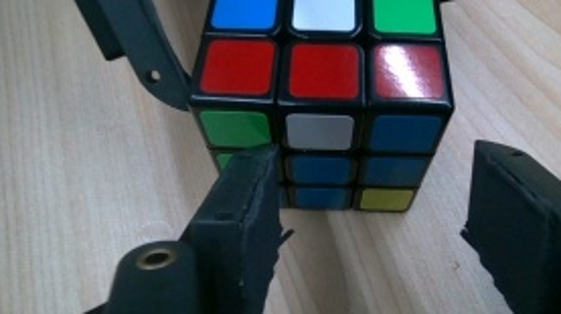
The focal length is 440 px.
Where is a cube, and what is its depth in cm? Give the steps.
Pixel: (323, 65)
Endpoints: (194, 68), (449, 79)
Span in the image = sqrt((449 - 194)**2 + (79 - 68)**2) = 255 px
Physical span ~ 4.6 cm
Depth = focal length * physical span / span in the image = 440 * 4.6 / 255 = 7.9 cm
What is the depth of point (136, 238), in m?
0.132
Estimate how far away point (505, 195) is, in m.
0.082
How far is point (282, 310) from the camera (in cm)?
12.3
